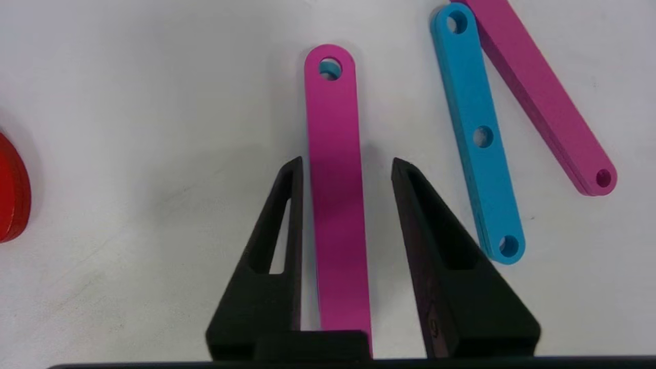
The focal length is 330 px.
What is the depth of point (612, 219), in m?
0.167
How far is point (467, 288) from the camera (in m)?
0.074
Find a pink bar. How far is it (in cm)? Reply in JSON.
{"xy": [331, 95], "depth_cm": 12.8}
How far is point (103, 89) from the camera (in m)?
0.122
